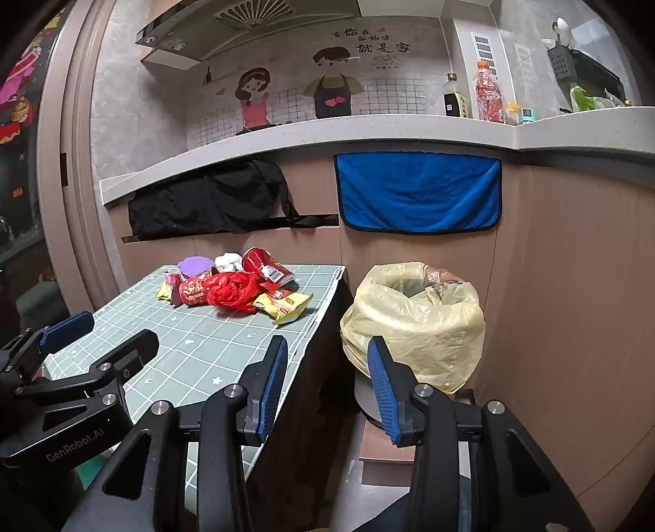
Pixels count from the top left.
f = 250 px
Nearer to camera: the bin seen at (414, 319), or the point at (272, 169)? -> The bin seen at (414, 319).
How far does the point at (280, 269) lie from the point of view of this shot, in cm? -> ~47.6 cm.
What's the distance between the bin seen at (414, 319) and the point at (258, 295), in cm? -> ~26.4 cm.
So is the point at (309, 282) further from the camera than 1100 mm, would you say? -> Nope.
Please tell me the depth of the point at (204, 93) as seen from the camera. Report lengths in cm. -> ~97.4 cm.
